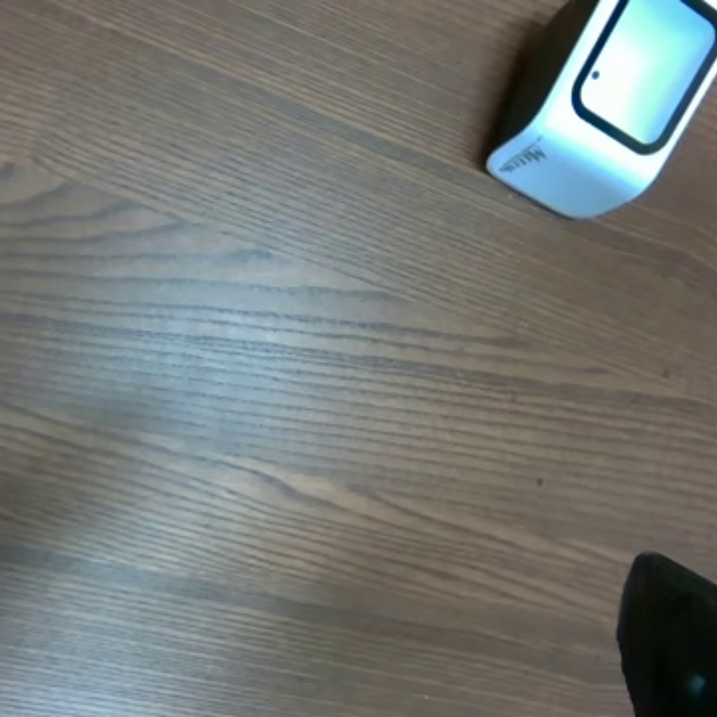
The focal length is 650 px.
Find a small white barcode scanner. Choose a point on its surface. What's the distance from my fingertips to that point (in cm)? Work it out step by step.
Where the fingertips would meet: at (267, 589), depth ≈ 9.5 cm
Small white barcode scanner: at (624, 62), depth ≈ 36.4 cm
Forward = object depth − fingertip depth = 36.4 − 9.5 = 26.9 cm
Right of the fingertips ≈ 20.0 cm
Down from the fingertips ≈ -20.3 cm
Distance = √(forward² + right² + down²) = √(26.9² + 20.0² + (-20.3)²) = 39.2 cm
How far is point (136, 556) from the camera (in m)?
0.355
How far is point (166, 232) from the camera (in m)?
0.362
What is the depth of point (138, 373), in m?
0.357
